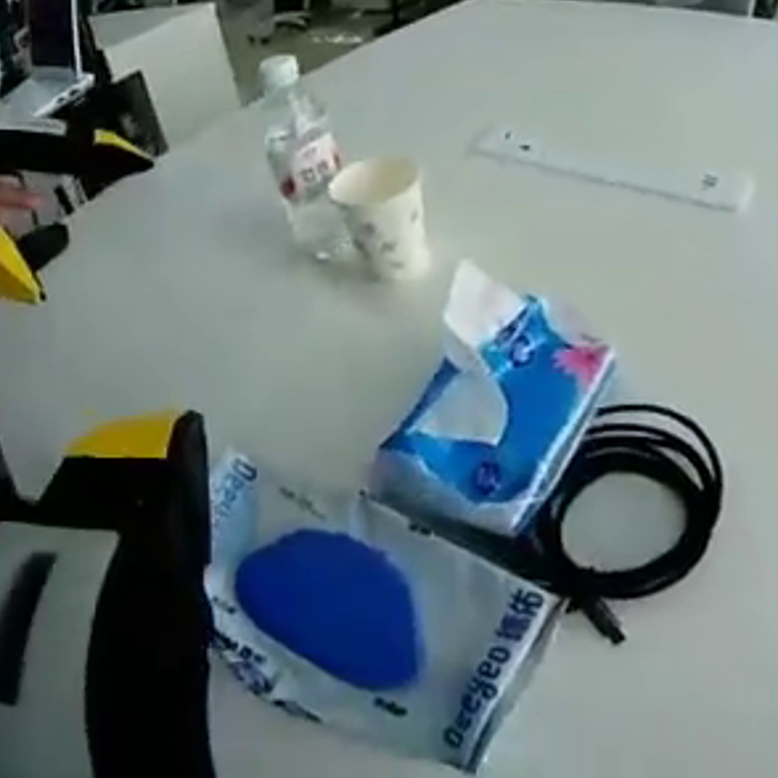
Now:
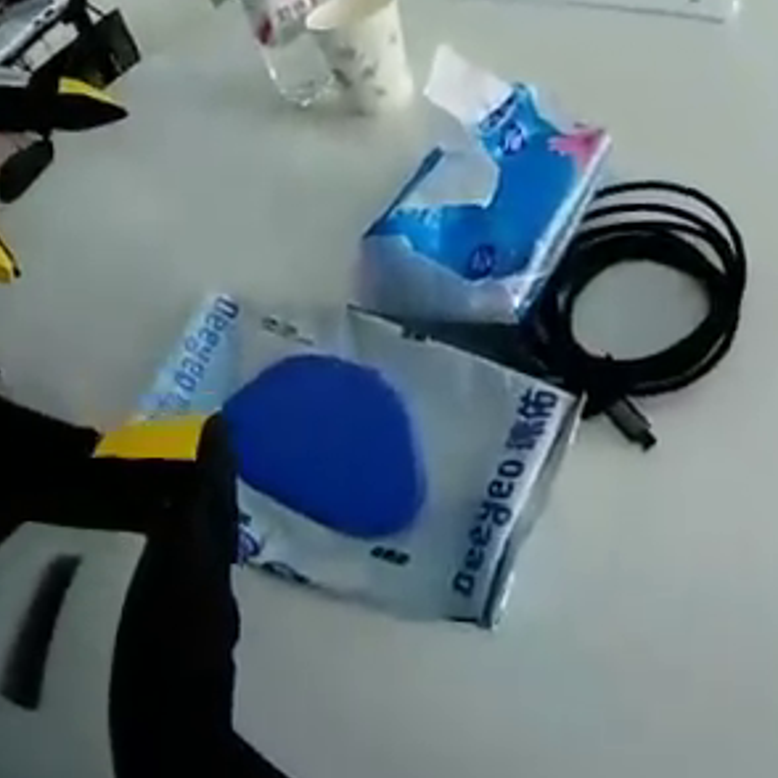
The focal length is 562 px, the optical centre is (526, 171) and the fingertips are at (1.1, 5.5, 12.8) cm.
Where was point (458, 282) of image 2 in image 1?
[464, 502]
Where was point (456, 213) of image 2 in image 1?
[467, 445]
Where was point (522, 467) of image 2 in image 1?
[509, 654]
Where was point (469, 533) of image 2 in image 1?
[461, 699]
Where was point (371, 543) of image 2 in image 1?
[374, 694]
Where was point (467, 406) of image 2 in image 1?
[464, 595]
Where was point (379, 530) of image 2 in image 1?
[381, 685]
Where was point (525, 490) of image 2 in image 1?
[511, 672]
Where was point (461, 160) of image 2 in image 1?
[474, 383]
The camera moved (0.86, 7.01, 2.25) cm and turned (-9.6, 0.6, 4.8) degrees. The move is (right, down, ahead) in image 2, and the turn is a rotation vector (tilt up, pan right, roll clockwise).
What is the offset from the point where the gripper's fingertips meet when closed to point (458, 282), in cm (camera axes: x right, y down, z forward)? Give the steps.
Match in image 1: (464, 502)
Lens distortion: too large to triangulate
Depth by eye: about 23.4 cm
Right of the camera = (x - centre x) * depth / focal length = (458 - 526) * 23.4 / 562 = -2.8 cm
Down from the camera = (y - centre y) * depth / focal length = (282 - 171) * 23.4 / 562 = 4.6 cm
Offset = (right, down, depth) - fingertips = (-2.8, 4.6, 23.4) - (1.1, 5.5, 12.8) = (-3.9, -0.9, 10.6) cm
Would the fingertips close on that exact spot? no
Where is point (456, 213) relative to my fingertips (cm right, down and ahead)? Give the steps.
Match in image 1: (467, 445)
Lens distortion: too large to triangulate
Depth by eye: about 25.2 cm
Right of the camera = (x - centre x) * depth / focal length = (456 - 526) * 25.2 / 562 = -3.1 cm
Down from the camera = (y - centre y) * depth / focal length = (213 - 171) * 25.2 / 562 = 1.9 cm
Offset = (right, down, depth) - fingertips = (-3.1, 1.9, 25.2) - (1.1, 5.5, 12.8) = (-4.2, -3.6, 12.4) cm
Would the fingertips close on that exact spot? no
